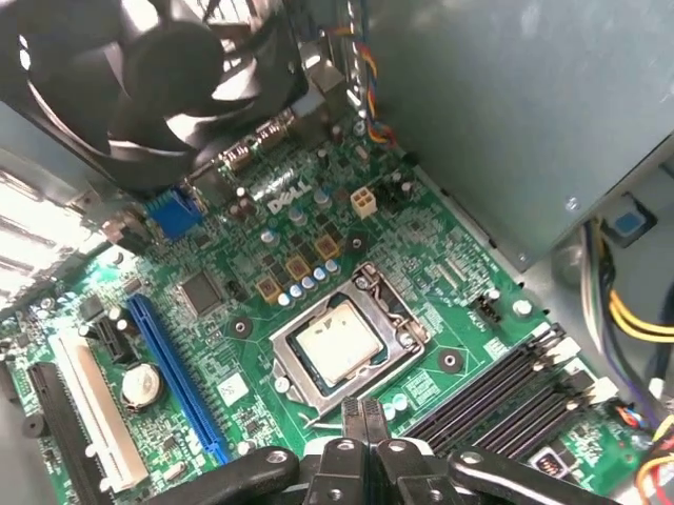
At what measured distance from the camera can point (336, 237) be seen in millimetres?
224

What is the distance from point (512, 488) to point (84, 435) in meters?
0.20

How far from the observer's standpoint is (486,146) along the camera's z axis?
0.557 ft

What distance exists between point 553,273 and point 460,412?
8.8 centimetres

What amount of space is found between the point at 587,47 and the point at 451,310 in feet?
0.43

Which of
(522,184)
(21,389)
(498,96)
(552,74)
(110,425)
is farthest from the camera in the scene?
(21,389)

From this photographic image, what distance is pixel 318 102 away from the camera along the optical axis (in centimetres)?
21.5

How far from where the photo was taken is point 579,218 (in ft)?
0.48

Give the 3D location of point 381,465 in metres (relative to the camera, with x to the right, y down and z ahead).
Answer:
(0.011, 0.053, 0.106)

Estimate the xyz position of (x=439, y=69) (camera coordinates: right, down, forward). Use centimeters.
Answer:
(4.1, -7.4, 16.4)

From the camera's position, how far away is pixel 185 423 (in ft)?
0.68

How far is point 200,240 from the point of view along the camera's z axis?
23.3 centimetres

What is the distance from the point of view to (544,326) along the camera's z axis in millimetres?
197

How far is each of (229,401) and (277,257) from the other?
7.7 centimetres

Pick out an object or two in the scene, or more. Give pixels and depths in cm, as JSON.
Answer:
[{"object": "cpu", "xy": [340, 345], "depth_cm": 20.1}, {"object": "green motherboard", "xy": [212, 316], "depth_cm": 22.1}, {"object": "fan", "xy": [159, 74], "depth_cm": 14.0}]

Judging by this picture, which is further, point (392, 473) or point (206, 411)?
point (206, 411)

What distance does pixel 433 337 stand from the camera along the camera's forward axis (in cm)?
20.3

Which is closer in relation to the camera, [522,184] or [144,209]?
[522,184]
